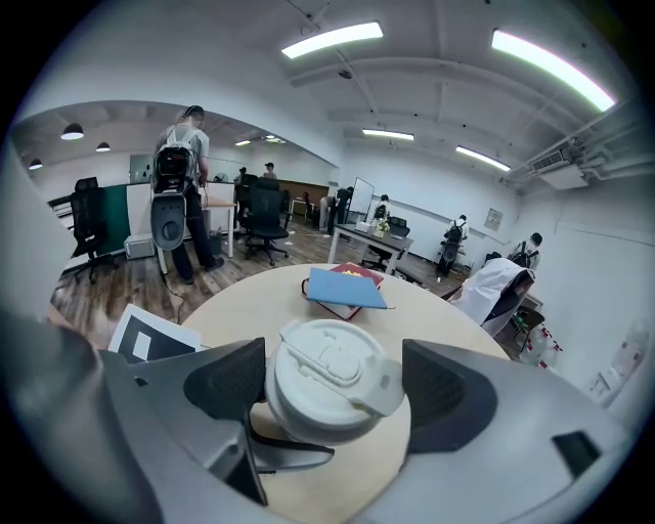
For this image, determine the depth of the surface at 212,307. (Unit: metres) Reply in plain English.
=> About 0.33 m.
Does the surface at 295,230 lie beyond 10 m of the camera?
=> No.
What's the z-distance of the surface at 439,193 from the camera, in metres? Reply in plain English.
=> 3.76 m from the camera.
Of the two, the surface at 357,171 and the surface at 276,304, which one is farther back? Reply in plain English.
=> The surface at 357,171 is farther.
camera to the surface at 260,144 distance pls
(Unit: metres) Reply in plain English.
=> Depth: 4.50 m.
From this vantage point, how far off is the surface at 369,241, in metres? Reply in plain English.
=> About 1.60 m from the camera.
Between the surface at 276,304 and the surface at 212,307, how far is it, in metres? Reply in plain English.
=> Just about 0.17 m.
